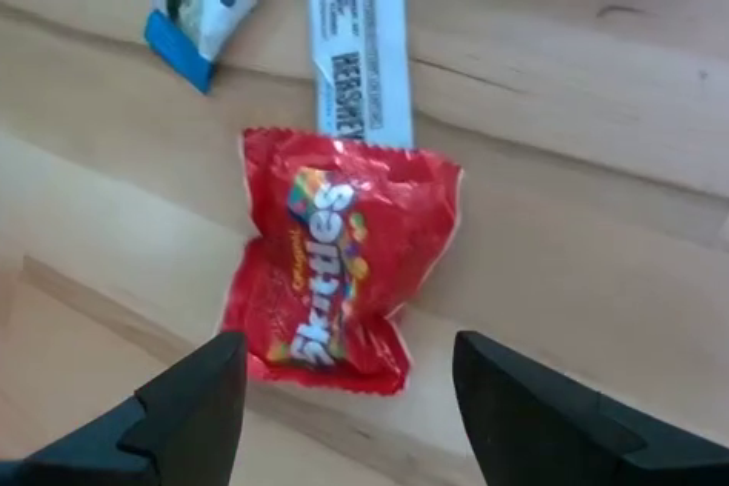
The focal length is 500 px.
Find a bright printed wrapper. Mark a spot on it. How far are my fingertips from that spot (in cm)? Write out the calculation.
Where the fingertips would meet: pixel (365, 360), depth ≈ 10.9 cm
Bright printed wrapper: pixel (354, 200), depth ≈ 14.0 cm
Ahead = object depth - fingertip depth = 14.0 - 10.9 = 3.1 cm
Right of the fingertips ≈ 0.0 cm
Down from the fingertips ≈ -3.9 cm
Total distance = √(ahead² + right² + down²) = √(3.1² + 0.0² + (-3.9)²) = 5.0 cm
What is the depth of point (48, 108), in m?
0.201
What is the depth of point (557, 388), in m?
0.077
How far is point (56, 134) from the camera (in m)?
0.200
